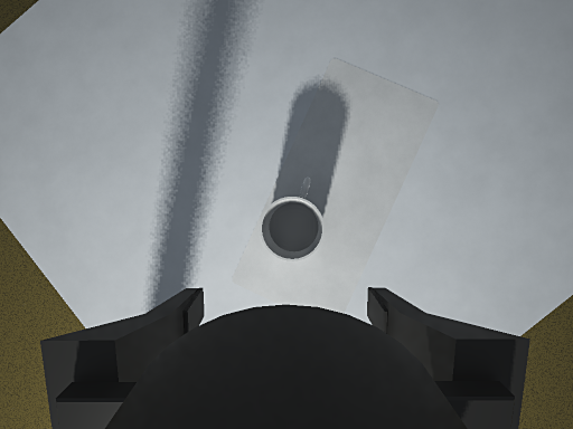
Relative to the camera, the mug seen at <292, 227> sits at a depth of 53.2 centimeters.
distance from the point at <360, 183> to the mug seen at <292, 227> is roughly 14.0 centimeters
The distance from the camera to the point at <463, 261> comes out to 52.2 centimeters.
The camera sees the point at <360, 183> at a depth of 53.2 centimeters.
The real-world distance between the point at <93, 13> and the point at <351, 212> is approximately 59.1 centimeters.
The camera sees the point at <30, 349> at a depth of 142.5 centimeters.
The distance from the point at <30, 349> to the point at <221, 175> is 154.9 centimeters.
